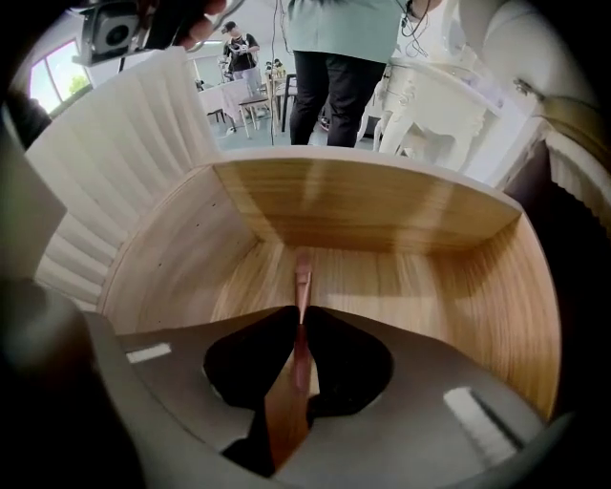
Does the spot at pixel column 320, row 129 appear closer to the camera than the spot at pixel column 416, row 153 in this picture? Return a boolean. Answer: False
How far away from the viewer does the spot at pixel column 380, row 132 sit? Answer: 0.91 m
Which one is farther, camera-wise: the spot at pixel column 372, row 132 or the spot at pixel column 260, row 135? Answer: The spot at pixel column 260, row 135
